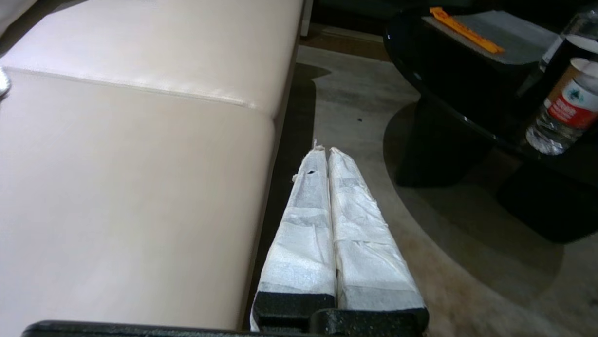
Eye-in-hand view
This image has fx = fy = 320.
- Which is farther out, the surface at 220,180 or the surface at 543,261?
- The surface at 543,261 is more distant.
- the depth at the surface at 49,103, in cm? Roughly is fine.
- 46cm or so.
- Answer this for the image: the surface at 153,227 closer to the camera than the sofa @ 130,140? (Y/N)
- Y.
- Let me know the depth of the surface at 561,305. Report lengths in cm. Roughly is fine.
- Close to 85cm.
- I need to know which is nearer the camera, the surface at 65,241 or the surface at 363,16.
- The surface at 65,241 is nearer the lens.
- Estimate the true distance between the sofa @ 130,140 and the surface at 220,180. Report lengths in cm. Roughly is fine.
- My estimate is 14cm.
- Straight-line distance, the surface at 153,227 to the surface at 561,305, in cm? Roughly is fine.
- Roughly 105cm in a straight line.
- What is the distance between the surface at 363,16 and the surface at 49,103, measured point to point, in cm? Roughly is fine.
- I get 176cm.
